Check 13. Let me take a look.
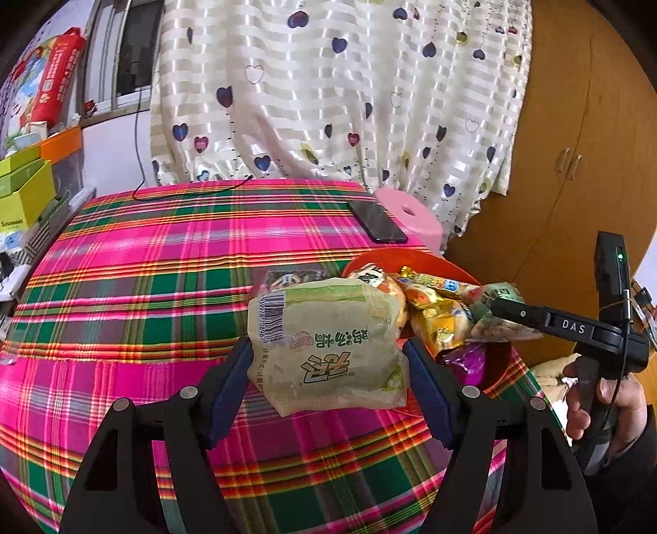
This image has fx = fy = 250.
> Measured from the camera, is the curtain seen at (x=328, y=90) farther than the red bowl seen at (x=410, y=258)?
yes
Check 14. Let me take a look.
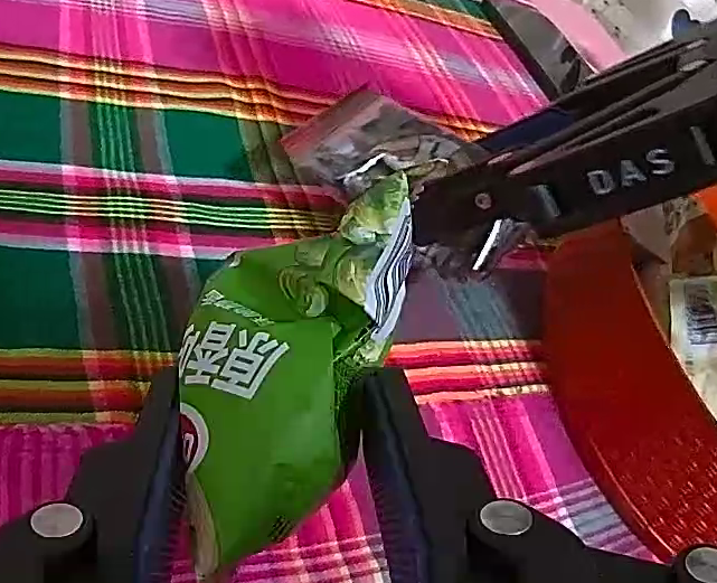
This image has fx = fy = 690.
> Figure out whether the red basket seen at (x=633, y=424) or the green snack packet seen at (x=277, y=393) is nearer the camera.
the green snack packet
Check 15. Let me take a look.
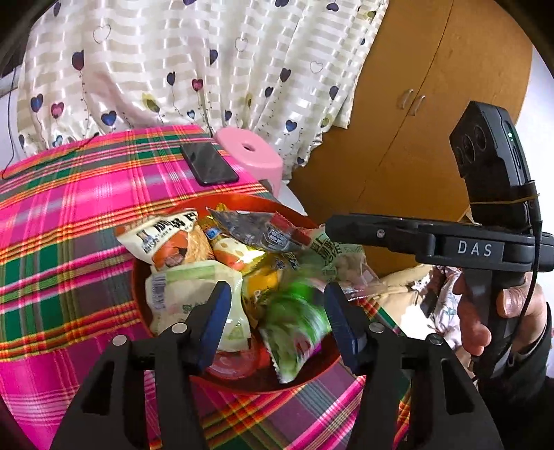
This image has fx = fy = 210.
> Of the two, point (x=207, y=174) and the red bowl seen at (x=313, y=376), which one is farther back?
point (x=207, y=174)
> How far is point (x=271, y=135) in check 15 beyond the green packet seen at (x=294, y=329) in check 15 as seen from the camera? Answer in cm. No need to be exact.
67 centimetres
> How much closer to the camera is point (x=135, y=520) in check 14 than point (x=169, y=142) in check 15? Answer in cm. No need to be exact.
34 centimetres
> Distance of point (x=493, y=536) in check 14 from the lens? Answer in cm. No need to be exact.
8 centimetres
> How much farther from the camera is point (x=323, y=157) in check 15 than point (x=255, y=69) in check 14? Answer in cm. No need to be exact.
65 centimetres
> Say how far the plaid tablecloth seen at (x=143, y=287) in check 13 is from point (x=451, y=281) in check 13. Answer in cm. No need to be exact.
40 centimetres
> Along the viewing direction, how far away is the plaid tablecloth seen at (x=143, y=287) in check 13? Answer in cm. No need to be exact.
27 centimetres
